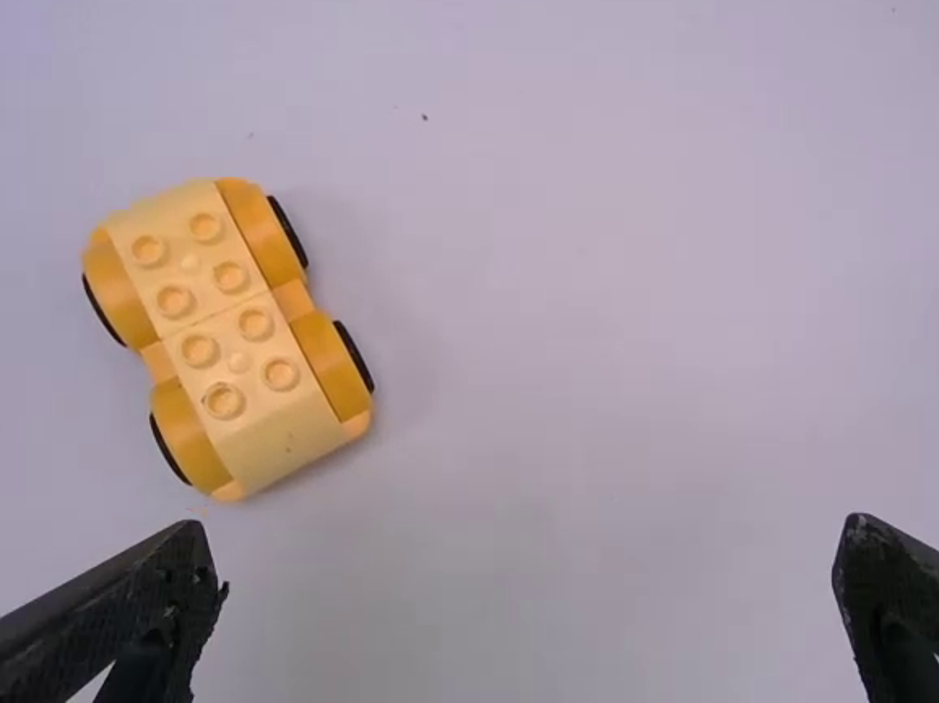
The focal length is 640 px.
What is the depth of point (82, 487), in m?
0.19
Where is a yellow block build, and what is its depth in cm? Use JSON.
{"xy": [197, 271], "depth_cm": 17.7}
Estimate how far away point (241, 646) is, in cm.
19.1
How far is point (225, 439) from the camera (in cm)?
17.0
